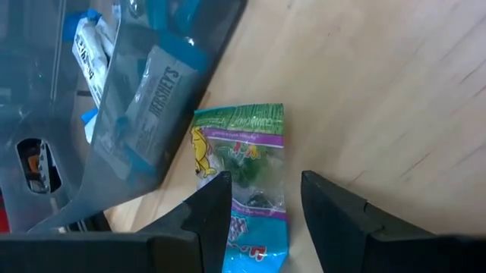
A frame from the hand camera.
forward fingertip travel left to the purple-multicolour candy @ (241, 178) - 8 mm
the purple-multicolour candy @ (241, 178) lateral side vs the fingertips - left
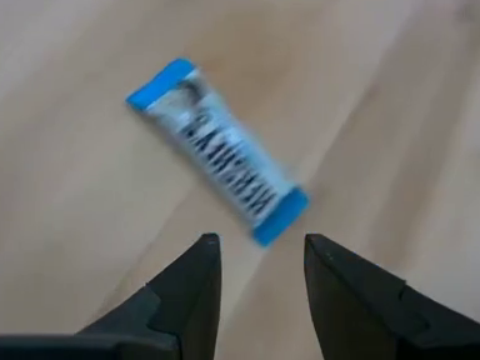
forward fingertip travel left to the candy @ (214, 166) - 73 mm
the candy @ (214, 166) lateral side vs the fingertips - left
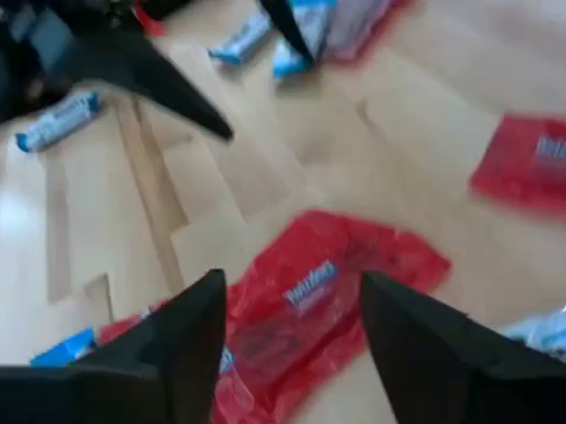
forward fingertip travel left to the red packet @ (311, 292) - 51 mm
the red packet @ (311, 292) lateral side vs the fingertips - right
